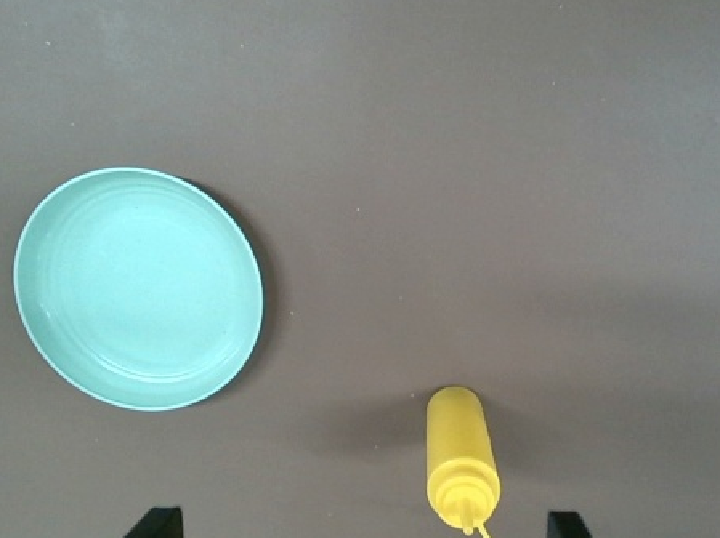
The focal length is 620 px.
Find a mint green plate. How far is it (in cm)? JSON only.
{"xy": [141, 300], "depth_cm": 51.1}
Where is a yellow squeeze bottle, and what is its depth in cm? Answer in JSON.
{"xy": [462, 487], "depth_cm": 38.9}
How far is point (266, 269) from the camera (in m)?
0.508
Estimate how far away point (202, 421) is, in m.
0.542
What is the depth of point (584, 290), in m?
0.508
